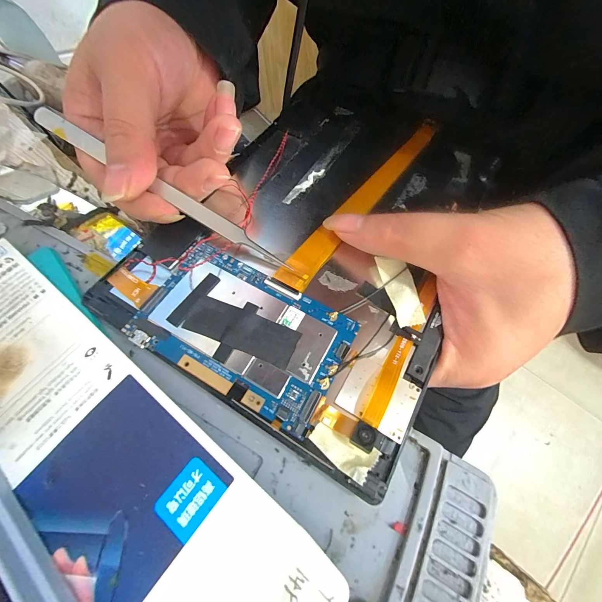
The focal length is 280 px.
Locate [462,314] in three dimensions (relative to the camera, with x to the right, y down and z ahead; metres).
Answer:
(0.071, 0.006, 0.123)

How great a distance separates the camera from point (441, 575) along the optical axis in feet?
0.34

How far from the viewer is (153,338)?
12.4 cm

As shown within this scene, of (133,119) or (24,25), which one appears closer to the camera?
(133,119)

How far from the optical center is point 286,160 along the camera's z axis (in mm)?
181

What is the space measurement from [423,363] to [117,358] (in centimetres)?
13.7

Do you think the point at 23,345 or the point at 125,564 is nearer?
the point at 125,564

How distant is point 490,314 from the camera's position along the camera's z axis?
4.58 inches

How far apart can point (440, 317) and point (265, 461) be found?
102mm

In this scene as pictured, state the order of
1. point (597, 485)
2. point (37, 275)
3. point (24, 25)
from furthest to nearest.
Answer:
1. point (597, 485)
2. point (24, 25)
3. point (37, 275)

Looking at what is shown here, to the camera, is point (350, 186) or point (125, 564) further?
point (350, 186)

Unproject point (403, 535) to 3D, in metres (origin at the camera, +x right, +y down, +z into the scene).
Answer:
(0.039, 0.090, 0.106)

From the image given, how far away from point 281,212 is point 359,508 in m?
0.15

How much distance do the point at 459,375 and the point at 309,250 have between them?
0.306 ft

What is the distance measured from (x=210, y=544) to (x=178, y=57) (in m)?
0.21

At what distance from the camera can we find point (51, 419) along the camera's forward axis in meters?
0.12

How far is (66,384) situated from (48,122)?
134mm

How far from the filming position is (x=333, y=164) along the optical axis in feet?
0.60

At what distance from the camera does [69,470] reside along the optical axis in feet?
0.35

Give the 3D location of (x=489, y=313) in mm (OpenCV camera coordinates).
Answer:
(79, 5, 116)

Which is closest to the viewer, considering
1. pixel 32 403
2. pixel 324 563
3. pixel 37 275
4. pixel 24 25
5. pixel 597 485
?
pixel 324 563

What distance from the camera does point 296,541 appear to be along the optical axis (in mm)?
100

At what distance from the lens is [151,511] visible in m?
0.10
